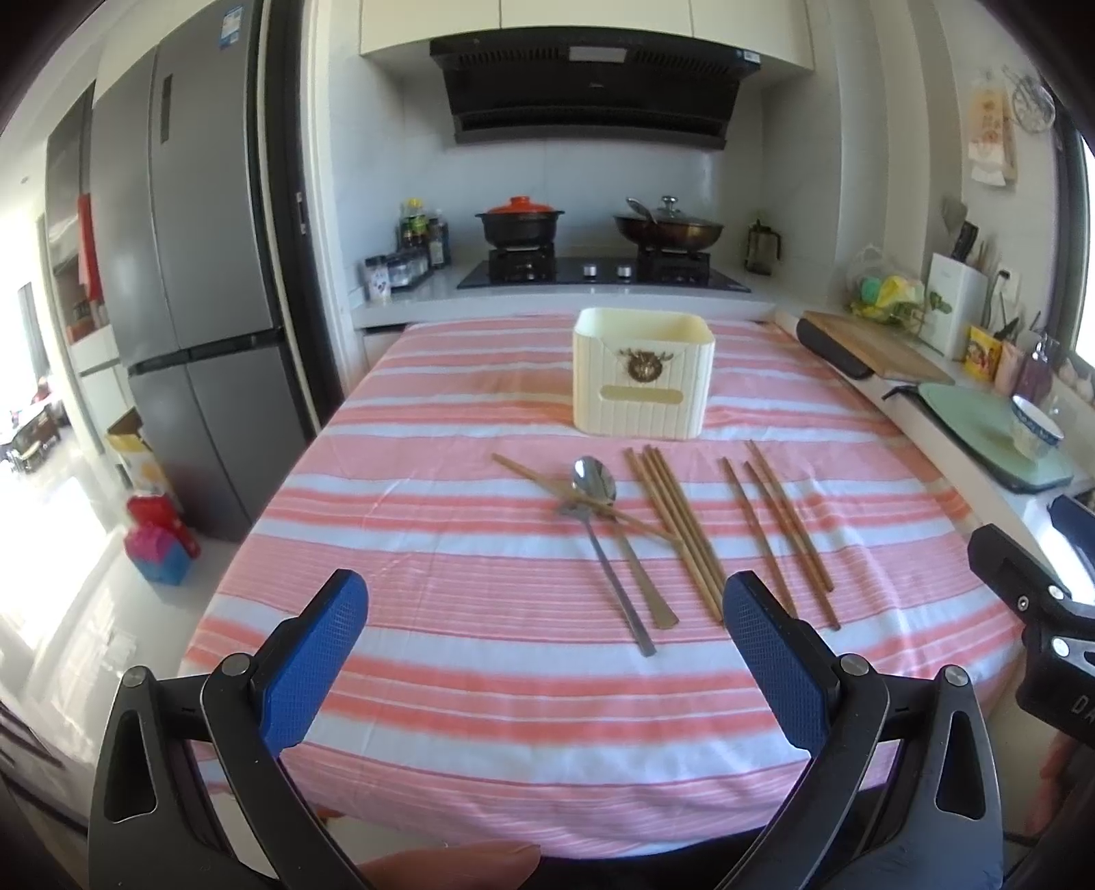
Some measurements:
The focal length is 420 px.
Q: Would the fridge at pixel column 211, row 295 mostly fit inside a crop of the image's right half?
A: No
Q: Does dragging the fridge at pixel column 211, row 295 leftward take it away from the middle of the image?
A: Yes
